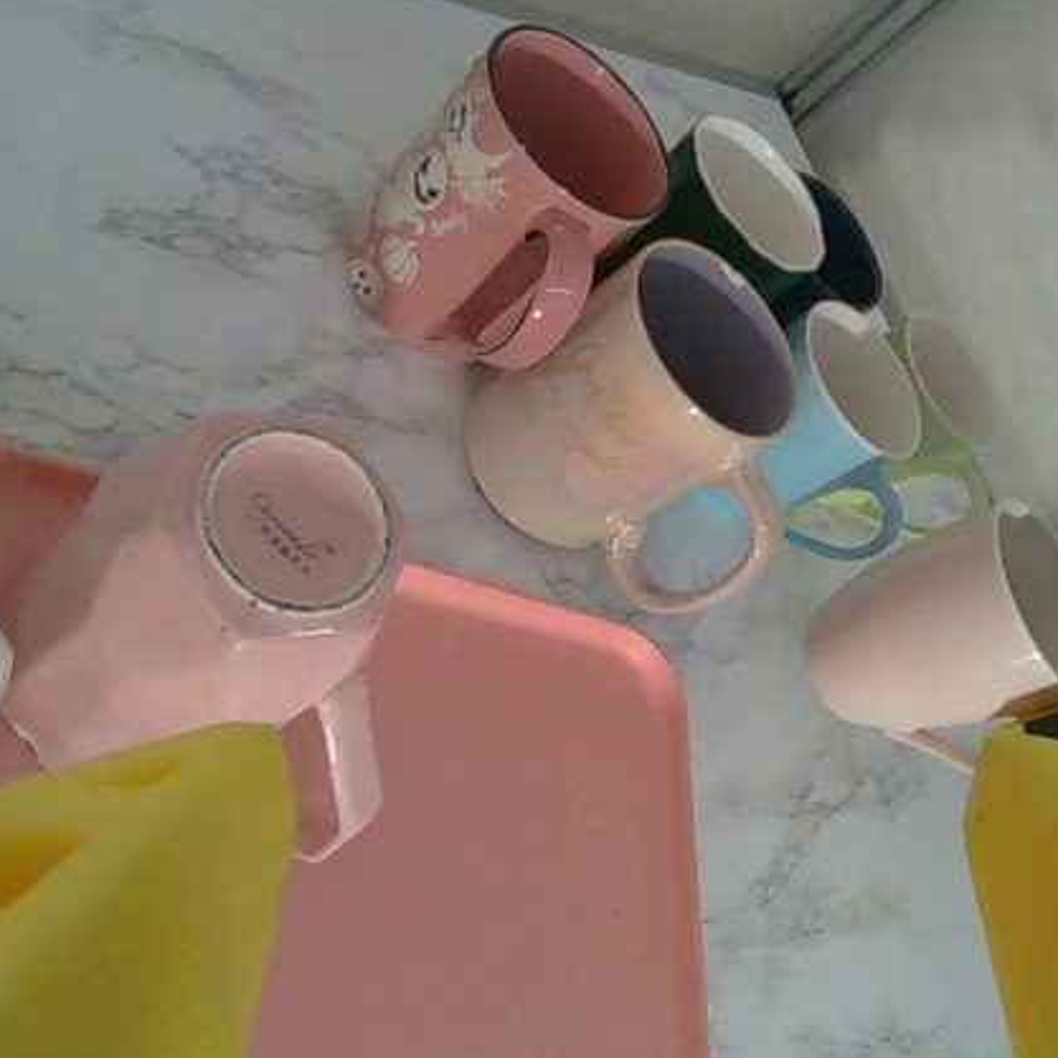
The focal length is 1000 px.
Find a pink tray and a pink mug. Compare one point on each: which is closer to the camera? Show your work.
Pink tray: pixel (501, 934), depth ≈ 33.8 cm
Pink mug: pixel (460, 247), depth ≈ 37.4 cm
Depths: 33.8 < 37.4
Closer: pink tray
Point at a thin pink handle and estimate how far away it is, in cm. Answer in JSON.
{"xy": [341, 716], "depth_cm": 24.9}
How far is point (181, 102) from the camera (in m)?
0.402
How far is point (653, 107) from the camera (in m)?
0.658
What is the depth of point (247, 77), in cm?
43.2
